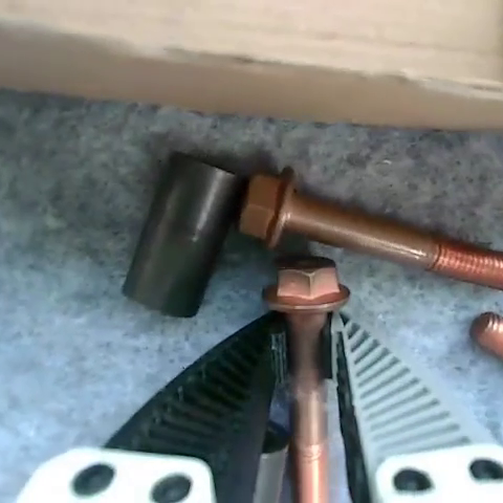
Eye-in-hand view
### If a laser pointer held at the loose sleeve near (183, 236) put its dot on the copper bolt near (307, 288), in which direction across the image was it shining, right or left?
right

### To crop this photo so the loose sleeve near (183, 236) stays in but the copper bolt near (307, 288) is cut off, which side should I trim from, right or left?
right

